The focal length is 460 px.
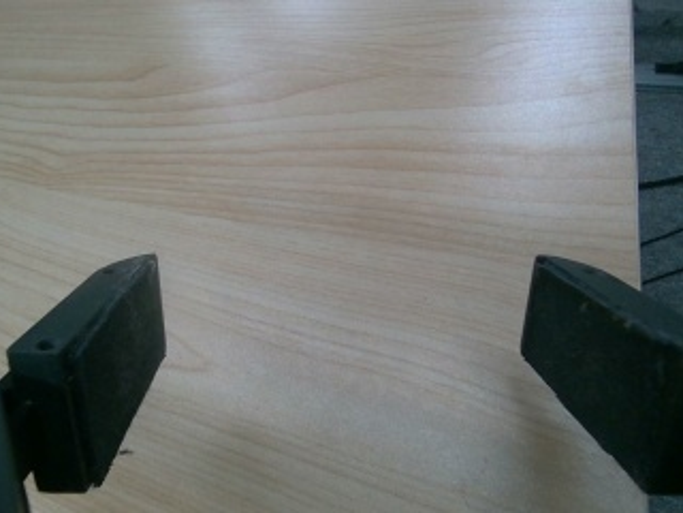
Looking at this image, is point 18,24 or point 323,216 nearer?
point 323,216

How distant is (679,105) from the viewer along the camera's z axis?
114.3 cm

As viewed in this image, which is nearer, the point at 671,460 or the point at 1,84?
the point at 671,460

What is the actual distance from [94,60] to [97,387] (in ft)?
0.746

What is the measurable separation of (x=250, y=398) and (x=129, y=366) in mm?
47

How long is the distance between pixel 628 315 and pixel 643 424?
0.051 feet

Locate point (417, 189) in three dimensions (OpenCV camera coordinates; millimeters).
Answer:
(25, -22, 155)

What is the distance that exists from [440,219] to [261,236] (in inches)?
2.25

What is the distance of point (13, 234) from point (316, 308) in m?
0.117

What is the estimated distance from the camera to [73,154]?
187mm

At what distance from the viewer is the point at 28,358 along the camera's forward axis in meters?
0.059

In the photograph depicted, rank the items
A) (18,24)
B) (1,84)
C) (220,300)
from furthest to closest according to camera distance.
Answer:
(18,24) → (1,84) → (220,300)

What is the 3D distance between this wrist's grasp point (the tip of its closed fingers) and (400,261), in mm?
33

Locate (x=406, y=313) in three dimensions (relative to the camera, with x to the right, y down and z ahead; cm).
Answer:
(1.8, 1.6, 12.9)

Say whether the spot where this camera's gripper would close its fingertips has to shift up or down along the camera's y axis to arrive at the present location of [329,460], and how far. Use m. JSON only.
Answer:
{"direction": "down", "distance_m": 0.040}

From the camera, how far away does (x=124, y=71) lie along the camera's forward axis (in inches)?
8.75

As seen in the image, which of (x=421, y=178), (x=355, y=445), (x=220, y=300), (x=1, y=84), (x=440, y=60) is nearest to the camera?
(x=355, y=445)

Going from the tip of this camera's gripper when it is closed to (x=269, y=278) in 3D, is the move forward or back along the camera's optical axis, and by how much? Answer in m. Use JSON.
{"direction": "forward", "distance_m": 0.027}

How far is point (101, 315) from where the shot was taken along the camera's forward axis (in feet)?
0.230

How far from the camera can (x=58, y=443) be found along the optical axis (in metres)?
0.062

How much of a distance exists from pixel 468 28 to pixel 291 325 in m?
0.154

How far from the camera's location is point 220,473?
110mm

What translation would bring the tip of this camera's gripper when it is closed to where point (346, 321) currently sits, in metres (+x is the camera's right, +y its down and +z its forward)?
(0.001, 0.010, 0.017)

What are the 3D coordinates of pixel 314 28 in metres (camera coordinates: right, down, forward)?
(-0.013, -0.109, 0.220)

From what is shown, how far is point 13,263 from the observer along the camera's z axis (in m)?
0.150

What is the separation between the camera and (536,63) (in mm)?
184

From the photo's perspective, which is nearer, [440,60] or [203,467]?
[203,467]
